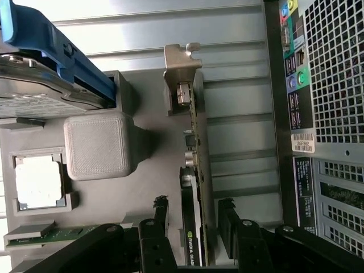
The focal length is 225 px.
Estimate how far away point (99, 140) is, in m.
0.095
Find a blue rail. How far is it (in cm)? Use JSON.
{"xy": [85, 68], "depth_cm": 13.4}
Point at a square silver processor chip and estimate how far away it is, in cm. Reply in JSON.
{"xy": [37, 182], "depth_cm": 21.6}
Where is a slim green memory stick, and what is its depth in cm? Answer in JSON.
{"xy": [63, 234], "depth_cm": 21.5}
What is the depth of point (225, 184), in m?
0.241
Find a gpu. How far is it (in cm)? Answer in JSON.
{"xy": [199, 142], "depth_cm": 16.0}
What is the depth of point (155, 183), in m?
0.235
